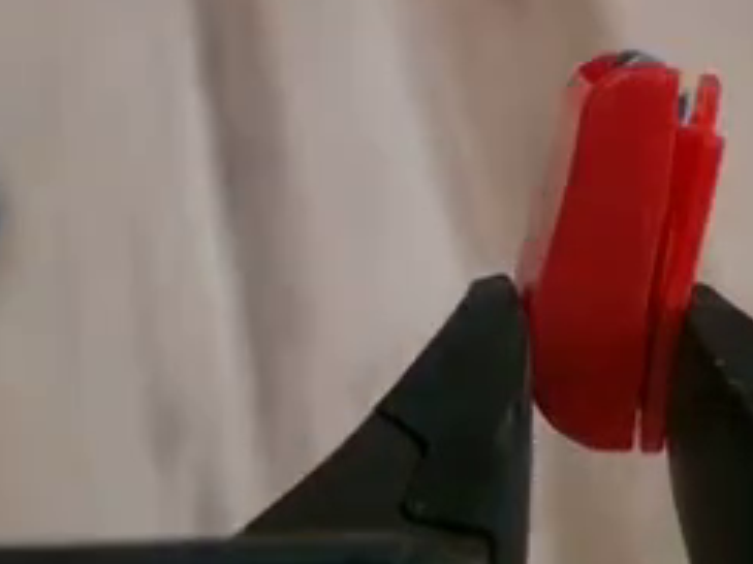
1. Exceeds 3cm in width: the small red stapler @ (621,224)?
no
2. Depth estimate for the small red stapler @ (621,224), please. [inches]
approximately 3.8in
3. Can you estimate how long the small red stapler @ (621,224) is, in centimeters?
approximately 3.9cm
